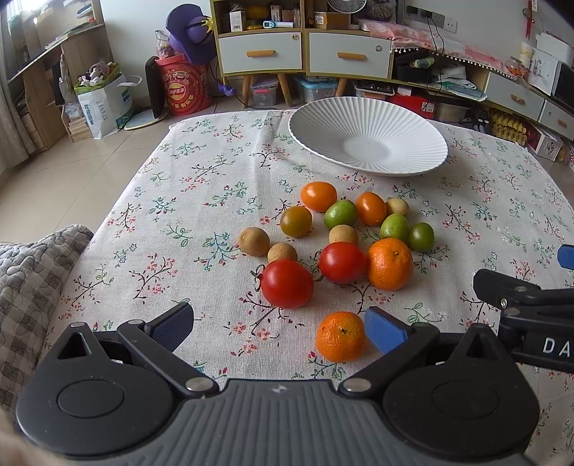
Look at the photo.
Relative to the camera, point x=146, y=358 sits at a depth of 6.9 cm.
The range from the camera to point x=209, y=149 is 36.6 cm.
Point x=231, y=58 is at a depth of 94.7 cm.
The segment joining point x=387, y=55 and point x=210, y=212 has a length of 111.7 cm.
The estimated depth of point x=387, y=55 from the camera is 86.5 cm.
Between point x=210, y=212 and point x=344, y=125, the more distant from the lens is point x=344, y=125.
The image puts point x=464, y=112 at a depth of 100.9 cm.
